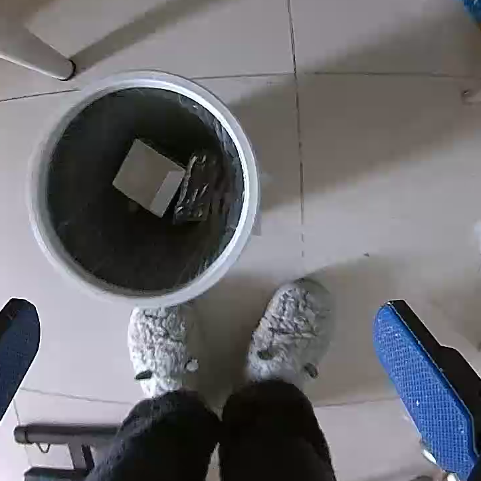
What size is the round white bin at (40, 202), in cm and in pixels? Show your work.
Real size ≈ 24.5 cm
Edge pixels: (76, 281), (217, 97)
Apparent size = sqrt((217 - 76)^2 + (281 - 97)^2) = 232 px
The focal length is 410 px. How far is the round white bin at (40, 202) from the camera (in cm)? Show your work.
Depth = focal length * real size / apparent size = 410 * 24.5 / 232 = 43.3 cm
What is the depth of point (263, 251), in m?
0.665
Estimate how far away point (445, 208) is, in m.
0.629
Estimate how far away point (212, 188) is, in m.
0.559
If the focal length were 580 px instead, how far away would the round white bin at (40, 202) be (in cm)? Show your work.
Depth = focal length * real size / apparent size = 580 * 24.5 / 232 = 61.2 cm
